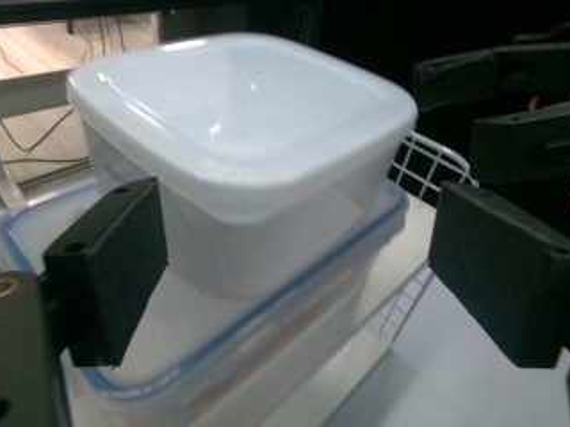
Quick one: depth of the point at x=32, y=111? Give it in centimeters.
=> Approximately 148.7 centimetres.
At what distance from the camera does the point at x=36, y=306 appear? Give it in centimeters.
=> Somewhere near 6.1 centimetres.
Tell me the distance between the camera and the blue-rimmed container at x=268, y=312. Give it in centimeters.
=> Its depth is about 15.9 centimetres.
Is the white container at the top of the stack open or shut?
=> It is shut with a lid.
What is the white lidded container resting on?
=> A larger container with a blue rim
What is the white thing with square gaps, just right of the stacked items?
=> It is part of a white wire rack or basket.
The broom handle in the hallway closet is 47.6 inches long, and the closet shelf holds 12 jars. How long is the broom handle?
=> 47.6 inches
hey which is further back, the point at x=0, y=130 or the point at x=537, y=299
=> The point at x=0, y=130 is the more distant one.
